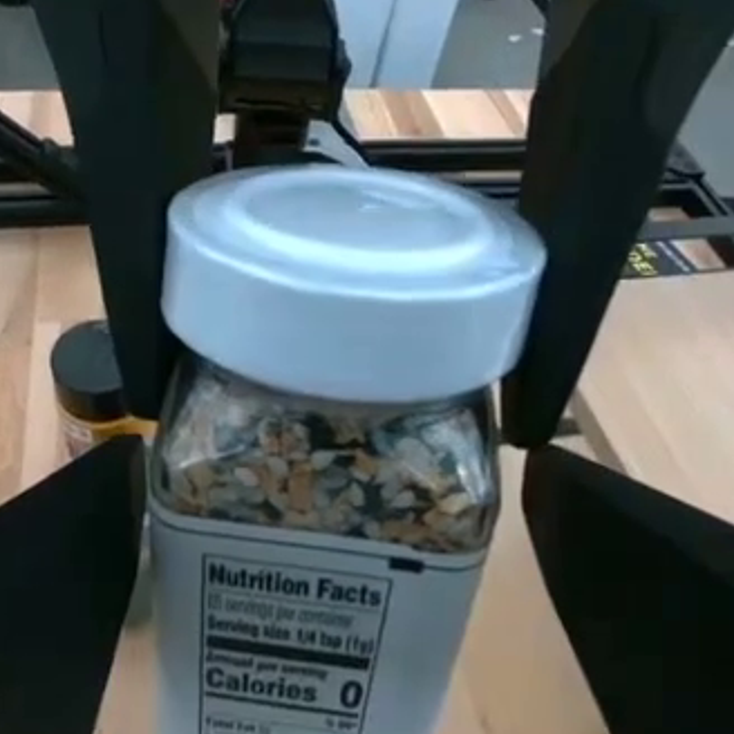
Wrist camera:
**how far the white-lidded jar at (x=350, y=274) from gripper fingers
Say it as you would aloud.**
Five centimetres.

